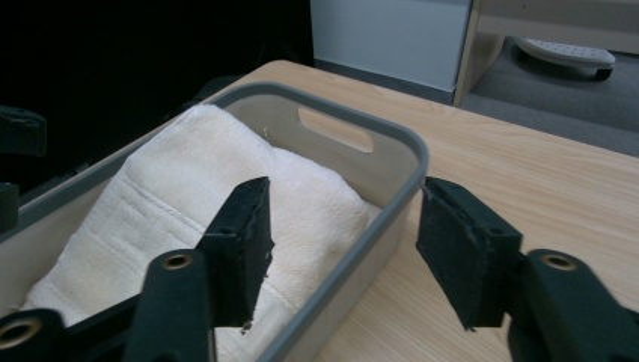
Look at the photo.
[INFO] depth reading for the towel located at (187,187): 21.6 cm
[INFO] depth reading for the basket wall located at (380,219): 17.8 cm
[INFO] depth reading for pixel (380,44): 140.1 cm
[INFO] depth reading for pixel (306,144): 31.1 cm
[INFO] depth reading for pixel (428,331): 21.7 cm
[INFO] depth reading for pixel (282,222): 21.0 cm
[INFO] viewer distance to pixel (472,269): 7.3 cm
